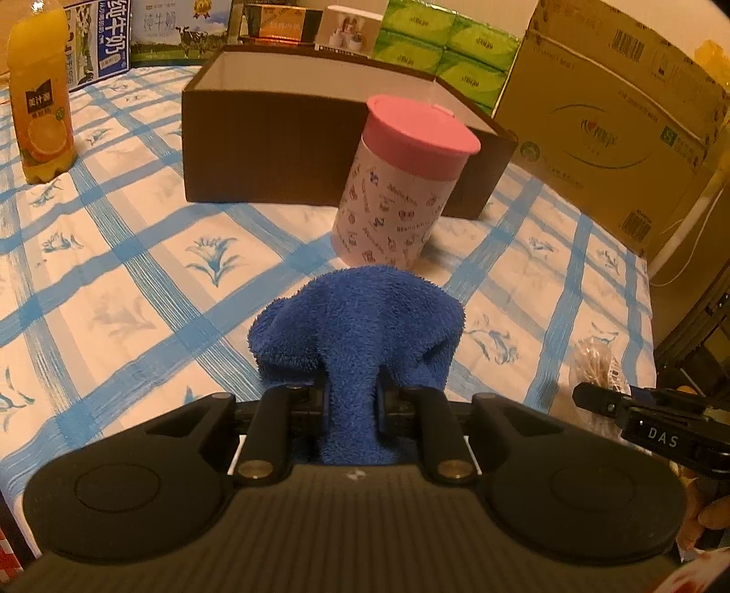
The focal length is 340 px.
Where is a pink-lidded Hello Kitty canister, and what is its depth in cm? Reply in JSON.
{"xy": [402, 182], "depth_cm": 23.1}
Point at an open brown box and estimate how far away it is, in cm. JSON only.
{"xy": [292, 136], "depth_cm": 27.4}
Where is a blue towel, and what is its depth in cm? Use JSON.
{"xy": [360, 319], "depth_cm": 13.5}
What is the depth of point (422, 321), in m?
0.151
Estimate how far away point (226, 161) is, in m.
0.279
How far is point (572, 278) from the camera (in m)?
0.374
